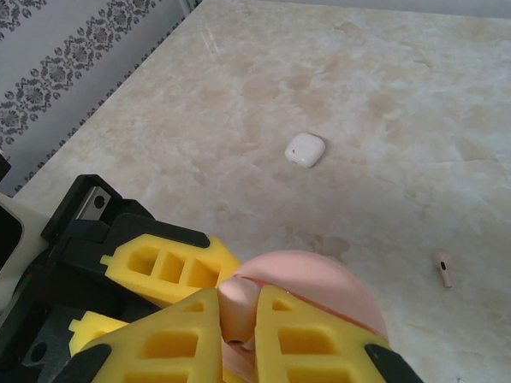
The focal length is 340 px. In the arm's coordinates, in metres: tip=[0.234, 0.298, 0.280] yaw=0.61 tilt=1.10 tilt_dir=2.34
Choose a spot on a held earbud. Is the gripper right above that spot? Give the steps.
Held earbud: pixel (235, 294)
Spot straight below the gripper: (239, 308)
Gap right in the image: about 0.002 m
Gap up in the image: about 0.001 m
Image right, in the arm's axes = (cos(yaw), sin(yaw)) = (cos(0.61), sin(0.61)) = (0.820, 0.573)
Image up, in the arm's axes = (-sin(yaw), cos(yaw)) = (-0.573, 0.820)
Move = gap right * image right + gap up * image up = 0.002 * (0.820, 0.573) + 0.001 * (-0.573, 0.820) = (0.001, 0.002) m
New position = tip + move = (0.234, 0.298) + (0.001, 0.002) = (0.235, 0.300) m
Length of the move = sqrt(0.001^2 + 0.002^2) = 0.002 m
Lined up (within 0.02 m)? 0.002 < 0.02, so yes
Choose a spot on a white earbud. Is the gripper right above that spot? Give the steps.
White earbud: pixel (444, 266)
Spot straight below the gripper: (239, 308)
Gap right in the image: about 0.126 m
Gap up in the image: about 0.094 m
Image right, in the arm's axes = (cos(yaw), sin(yaw)) = (cos(0.61), sin(0.61)) = (0.820, 0.573)
Image up, in the arm's axes = (-sin(yaw), cos(yaw)) = (-0.573, 0.820)
Move = gap right * image right + gap up * image up = 0.126 * (0.820, 0.573) + 0.094 * (-0.573, 0.820) = (0.049, 0.149) m
New position = tip + move = (0.234, 0.298) + (0.049, 0.149) = (0.283, 0.447) m
Length of the move = sqrt(0.049^2 + 0.149^2) = 0.157 m
Lined up (within 0.02 m)? 0.157 >= 0.02, so no
